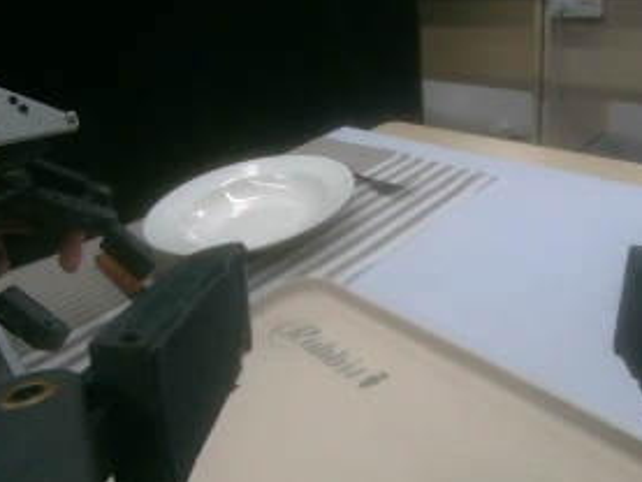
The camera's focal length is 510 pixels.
distance camera pixel x=276, y=191 57 cm.
Pixel x=91, y=276 or pixel x=279, y=330: which one is farther away from the camera? Pixel x=91, y=276.
Which is the more faraway one, pixel x=318, y=193 or pixel x=10, y=156? Pixel x=318, y=193.
Checking: how far is pixel x=274, y=413 from my camera right now? 31 cm.
What's the distance between pixel x=279, y=330 and pixel x=276, y=191? 23 cm.
How far back from the lens is pixel x=360, y=230? 48 cm.
